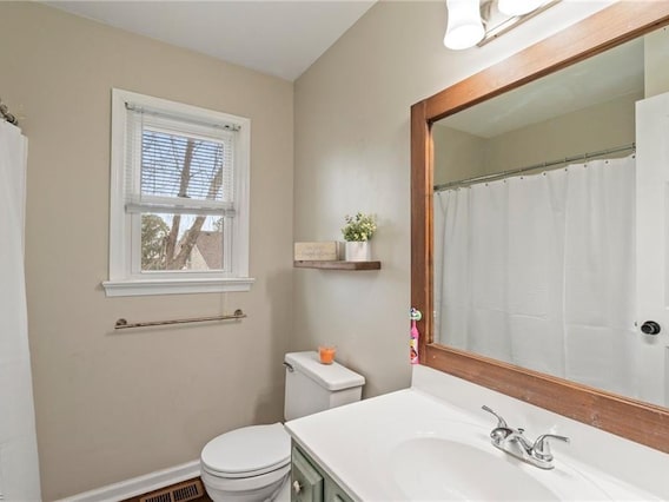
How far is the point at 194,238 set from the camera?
6.77 ft

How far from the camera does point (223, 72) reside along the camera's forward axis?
2.09 m

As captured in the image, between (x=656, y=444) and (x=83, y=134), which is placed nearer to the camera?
(x=656, y=444)

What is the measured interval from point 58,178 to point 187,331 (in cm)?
98

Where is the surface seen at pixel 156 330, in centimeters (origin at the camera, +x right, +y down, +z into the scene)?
(-96, 43, 190)

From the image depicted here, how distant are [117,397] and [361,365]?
127 cm

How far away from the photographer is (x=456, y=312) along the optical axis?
1.20 meters

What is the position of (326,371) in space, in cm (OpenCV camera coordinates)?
(-3, 57, 163)

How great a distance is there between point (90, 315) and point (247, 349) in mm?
841

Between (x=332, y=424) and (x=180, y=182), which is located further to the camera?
(x=180, y=182)

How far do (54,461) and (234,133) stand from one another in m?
1.92

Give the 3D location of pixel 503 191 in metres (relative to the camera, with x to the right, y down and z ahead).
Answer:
(0.52, -0.18, 1.06)

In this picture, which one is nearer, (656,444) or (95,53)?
(656,444)

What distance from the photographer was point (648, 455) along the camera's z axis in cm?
72

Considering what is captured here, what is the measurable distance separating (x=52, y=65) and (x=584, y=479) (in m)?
2.51

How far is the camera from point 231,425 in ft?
6.86

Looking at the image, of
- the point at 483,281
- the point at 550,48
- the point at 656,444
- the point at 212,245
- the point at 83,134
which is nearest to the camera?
the point at 656,444

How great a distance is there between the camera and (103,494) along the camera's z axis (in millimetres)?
1746

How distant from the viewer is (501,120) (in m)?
1.05

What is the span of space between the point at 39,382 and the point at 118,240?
731 mm

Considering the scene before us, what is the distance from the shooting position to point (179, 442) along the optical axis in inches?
76.7

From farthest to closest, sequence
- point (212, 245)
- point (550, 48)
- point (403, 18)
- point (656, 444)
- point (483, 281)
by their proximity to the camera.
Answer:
1. point (212, 245)
2. point (403, 18)
3. point (483, 281)
4. point (550, 48)
5. point (656, 444)

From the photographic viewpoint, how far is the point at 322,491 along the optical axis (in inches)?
34.4
